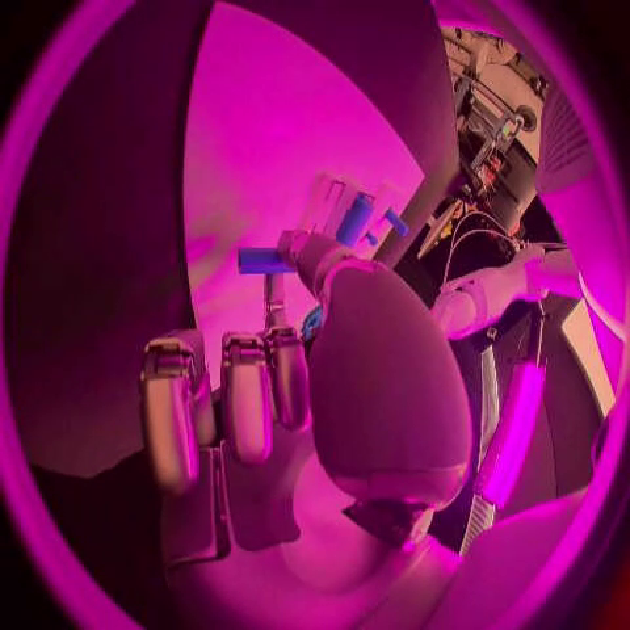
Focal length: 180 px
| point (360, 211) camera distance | 165 mm |
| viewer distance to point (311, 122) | 96 mm |
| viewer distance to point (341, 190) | 149 mm |
